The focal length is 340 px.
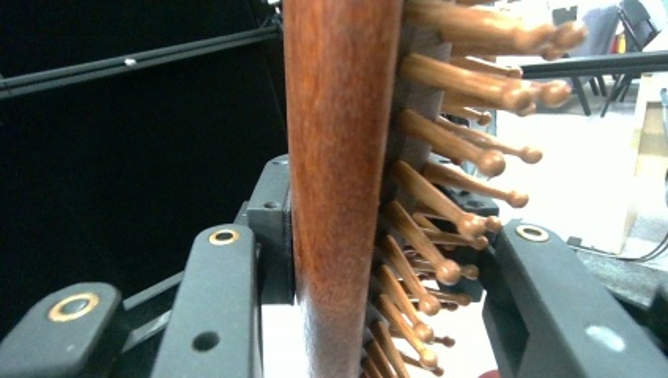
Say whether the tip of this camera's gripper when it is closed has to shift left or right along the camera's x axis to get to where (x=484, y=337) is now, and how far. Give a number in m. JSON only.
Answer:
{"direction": "right", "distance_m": 0.149}

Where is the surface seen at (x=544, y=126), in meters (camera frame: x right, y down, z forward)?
(1.681, -0.492, 2.713)

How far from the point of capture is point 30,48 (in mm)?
804

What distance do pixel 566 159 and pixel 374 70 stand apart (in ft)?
8.396

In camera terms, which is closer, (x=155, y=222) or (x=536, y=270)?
(x=536, y=270)

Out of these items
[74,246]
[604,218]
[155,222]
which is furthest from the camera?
[604,218]

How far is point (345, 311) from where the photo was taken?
0.077 metres

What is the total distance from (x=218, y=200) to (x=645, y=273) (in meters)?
1.541

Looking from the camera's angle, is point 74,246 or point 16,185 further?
point 74,246

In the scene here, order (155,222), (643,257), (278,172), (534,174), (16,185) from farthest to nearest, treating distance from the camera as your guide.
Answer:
(534,174) > (643,257) > (155,222) > (16,185) > (278,172)

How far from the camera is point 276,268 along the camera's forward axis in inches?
3.34

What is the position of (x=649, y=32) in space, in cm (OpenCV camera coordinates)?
(217.6, -107.5, 234.8)

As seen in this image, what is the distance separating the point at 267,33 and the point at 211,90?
275 millimetres

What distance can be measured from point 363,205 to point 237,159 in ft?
4.077

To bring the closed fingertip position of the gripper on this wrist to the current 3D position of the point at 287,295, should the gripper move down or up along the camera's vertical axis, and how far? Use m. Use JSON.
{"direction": "down", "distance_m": 0.021}

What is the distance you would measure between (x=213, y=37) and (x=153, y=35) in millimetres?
176

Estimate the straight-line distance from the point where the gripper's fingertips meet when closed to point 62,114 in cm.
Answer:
107.6

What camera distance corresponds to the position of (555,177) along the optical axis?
1978 millimetres

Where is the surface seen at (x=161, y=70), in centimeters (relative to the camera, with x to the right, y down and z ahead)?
(-50.5, -34.8, 100.0)

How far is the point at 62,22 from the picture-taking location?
2.734 feet

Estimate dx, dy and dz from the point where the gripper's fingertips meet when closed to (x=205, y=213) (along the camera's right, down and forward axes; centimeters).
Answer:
(-46.7, 8.3, 111.3)

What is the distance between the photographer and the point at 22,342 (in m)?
0.050

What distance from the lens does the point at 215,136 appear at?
3.850ft

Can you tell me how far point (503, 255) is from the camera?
0.075 metres

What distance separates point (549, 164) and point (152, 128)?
7.224 ft

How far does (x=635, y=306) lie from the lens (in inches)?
2.53

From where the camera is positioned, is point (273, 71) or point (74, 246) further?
point (273, 71)
